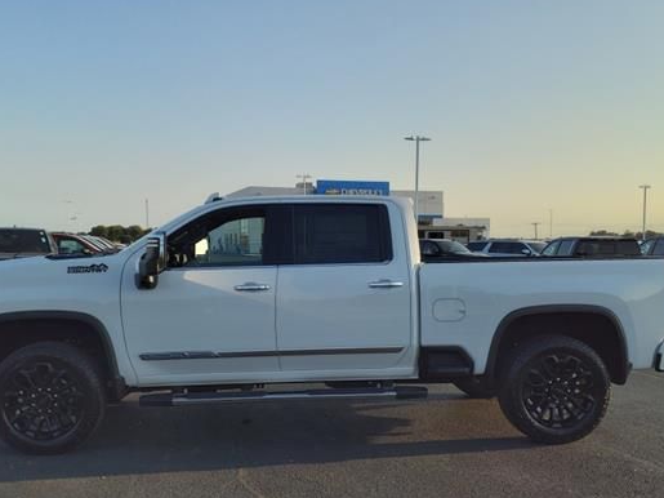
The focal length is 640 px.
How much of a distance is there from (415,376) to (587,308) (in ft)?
4.81

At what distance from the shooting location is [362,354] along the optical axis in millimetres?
5126

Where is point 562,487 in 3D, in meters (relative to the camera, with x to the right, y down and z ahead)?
(1.56, 1.61, 4.41)

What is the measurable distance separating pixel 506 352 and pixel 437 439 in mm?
919

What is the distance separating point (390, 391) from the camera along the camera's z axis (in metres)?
5.11

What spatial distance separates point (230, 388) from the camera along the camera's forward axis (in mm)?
5175

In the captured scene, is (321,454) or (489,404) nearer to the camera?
(321,454)

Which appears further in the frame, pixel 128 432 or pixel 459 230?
pixel 459 230

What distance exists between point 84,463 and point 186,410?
1.56m

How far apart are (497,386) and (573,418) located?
643 millimetres

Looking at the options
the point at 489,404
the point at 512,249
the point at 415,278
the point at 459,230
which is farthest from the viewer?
the point at 459,230

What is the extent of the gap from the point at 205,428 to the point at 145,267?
68.2 inches

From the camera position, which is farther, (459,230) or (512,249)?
(459,230)

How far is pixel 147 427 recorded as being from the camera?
5694 millimetres

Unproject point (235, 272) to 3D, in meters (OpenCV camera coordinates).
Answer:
(-0.77, 0.19, 5.04)

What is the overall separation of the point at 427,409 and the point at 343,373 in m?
1.53

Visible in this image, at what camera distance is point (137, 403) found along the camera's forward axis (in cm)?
655

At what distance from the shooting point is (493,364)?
522cm

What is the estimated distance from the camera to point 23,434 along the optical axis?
489cm

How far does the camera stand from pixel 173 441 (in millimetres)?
5305

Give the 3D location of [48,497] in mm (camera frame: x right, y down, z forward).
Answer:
(-1875, 1641, 4155)

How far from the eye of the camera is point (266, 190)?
3889 centimetres

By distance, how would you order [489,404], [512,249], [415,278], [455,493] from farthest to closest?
[512,249] → [489,404] → [415,278] → [455,493]
